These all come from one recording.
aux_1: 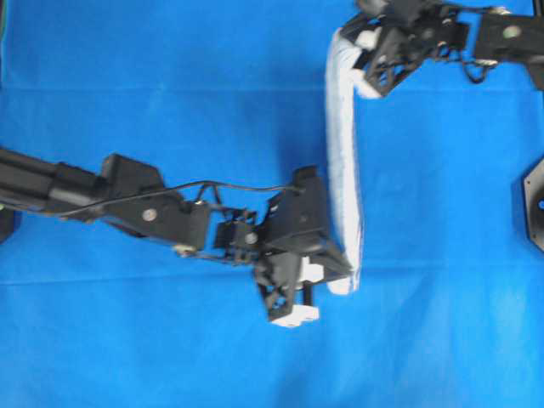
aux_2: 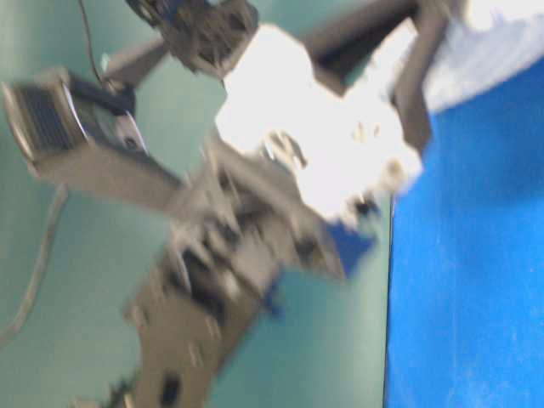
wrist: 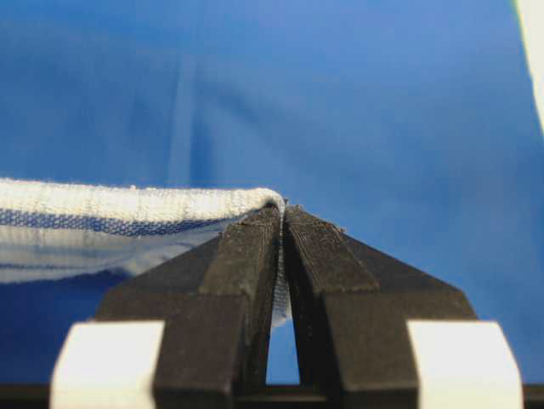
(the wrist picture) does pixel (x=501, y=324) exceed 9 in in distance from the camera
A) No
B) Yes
B
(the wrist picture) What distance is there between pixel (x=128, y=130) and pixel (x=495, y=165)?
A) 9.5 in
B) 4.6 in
A
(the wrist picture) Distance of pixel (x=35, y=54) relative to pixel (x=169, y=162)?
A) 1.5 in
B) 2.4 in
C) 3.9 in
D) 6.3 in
C
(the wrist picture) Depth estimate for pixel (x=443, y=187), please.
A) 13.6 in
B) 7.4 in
A
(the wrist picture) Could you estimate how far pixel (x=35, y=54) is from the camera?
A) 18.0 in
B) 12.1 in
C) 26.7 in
B
